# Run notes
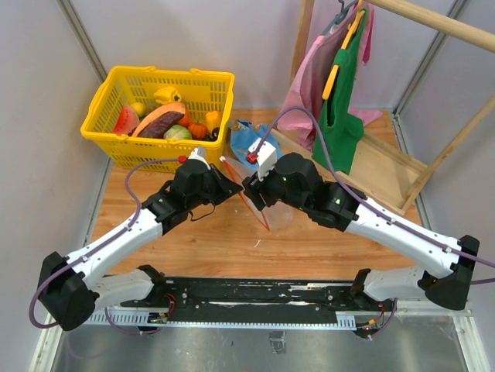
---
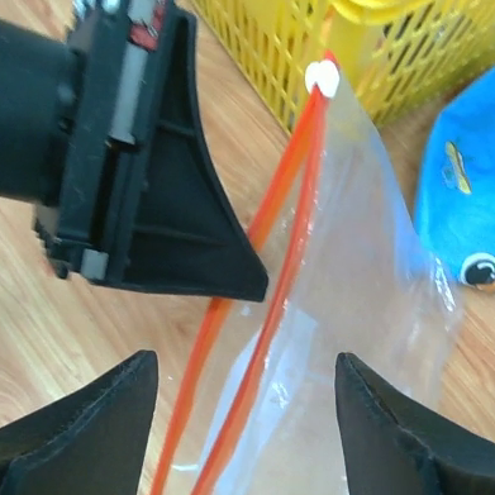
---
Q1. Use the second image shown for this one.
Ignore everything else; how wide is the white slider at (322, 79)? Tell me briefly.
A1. Looks like 0.7in.

